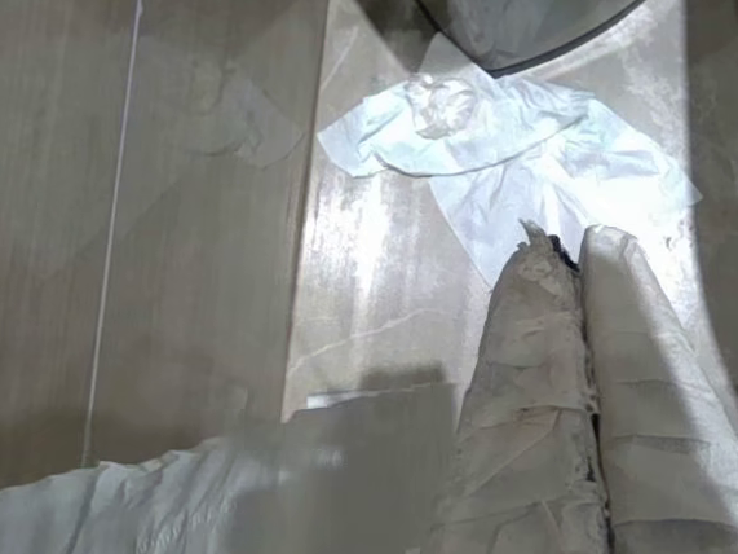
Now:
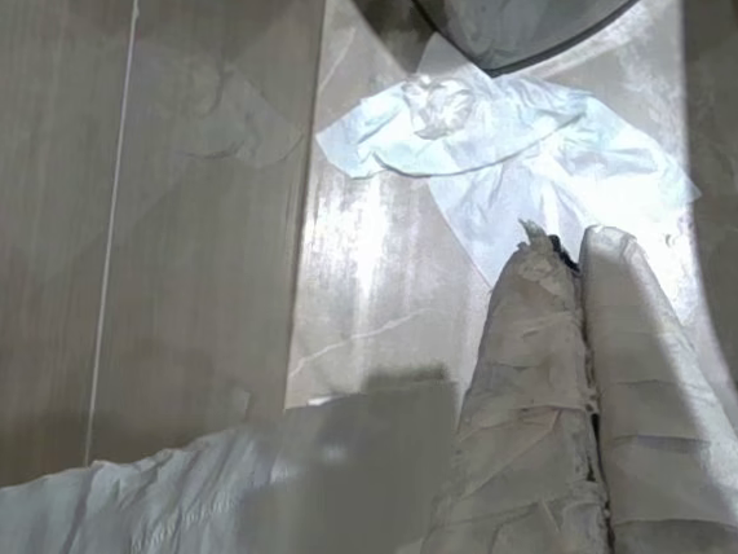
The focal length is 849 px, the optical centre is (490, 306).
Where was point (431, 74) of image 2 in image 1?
[433, 74]
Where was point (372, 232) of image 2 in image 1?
[373, 231]
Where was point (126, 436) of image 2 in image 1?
[124, 434]
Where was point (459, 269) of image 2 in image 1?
[459, 269]
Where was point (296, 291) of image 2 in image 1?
[296, 290]
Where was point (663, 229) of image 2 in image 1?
[664, 232]
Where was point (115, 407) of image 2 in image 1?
[114, 404]
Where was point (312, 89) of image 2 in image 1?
[314, 88]
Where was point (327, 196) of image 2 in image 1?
[328, 194]
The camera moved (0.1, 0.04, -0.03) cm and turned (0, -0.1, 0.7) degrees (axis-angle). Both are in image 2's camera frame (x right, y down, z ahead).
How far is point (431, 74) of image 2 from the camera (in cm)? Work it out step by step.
Same point in image 1: (433, 74)
Lens distortion: small
Without the rotation = (433, 74) rotated by (0, 0.1, -0.7) degrees = (432, 75)
Shift in x = 432 − 431 = 1 px, too small to triangulate
Depth ≈ 62.1 cm
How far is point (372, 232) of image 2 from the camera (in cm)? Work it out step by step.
Same point in image 1: (373, 231)
Lens distortion: small
Without the rotation = (373, 231) rotated by (0, 0.1, -0.7) degrees = (374, 232)
Shift in x = 374 − 372 = 2 px, too small to triangulate
Depth ≈ 62.8 cm
